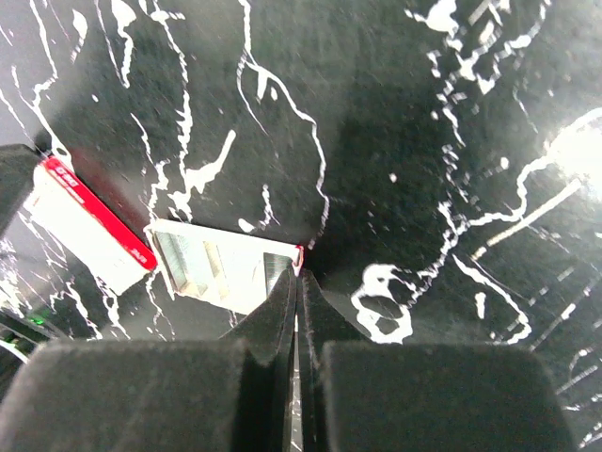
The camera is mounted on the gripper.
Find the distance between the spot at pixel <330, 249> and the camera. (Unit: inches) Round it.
5 in
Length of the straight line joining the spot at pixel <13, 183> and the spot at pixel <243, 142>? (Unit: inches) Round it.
5 in
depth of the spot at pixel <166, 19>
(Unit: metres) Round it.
0.11 m
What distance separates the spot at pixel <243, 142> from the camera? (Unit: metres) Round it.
0.13 m
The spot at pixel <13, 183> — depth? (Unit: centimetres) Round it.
16 cm
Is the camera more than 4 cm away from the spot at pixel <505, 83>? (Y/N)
Y
